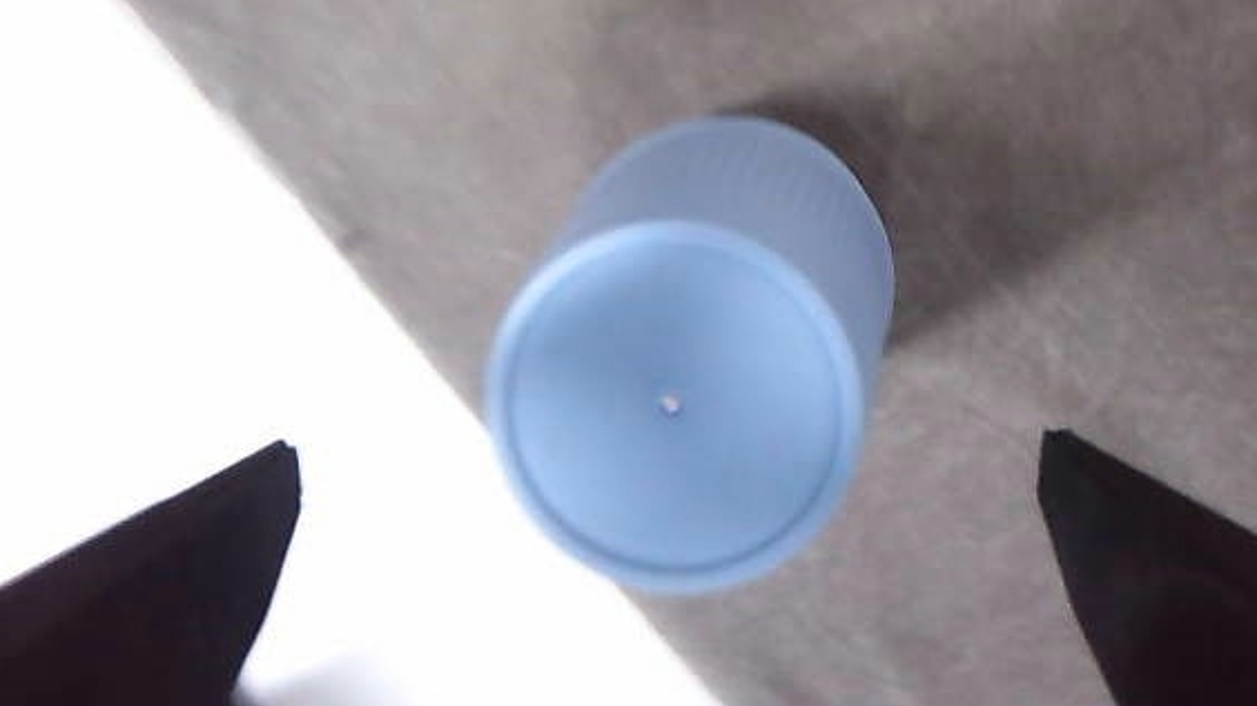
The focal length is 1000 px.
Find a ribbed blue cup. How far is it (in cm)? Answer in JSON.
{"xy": [683, 373], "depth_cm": 15.0}
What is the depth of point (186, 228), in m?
0.319
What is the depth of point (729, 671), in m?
0.306
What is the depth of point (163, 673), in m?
0.095
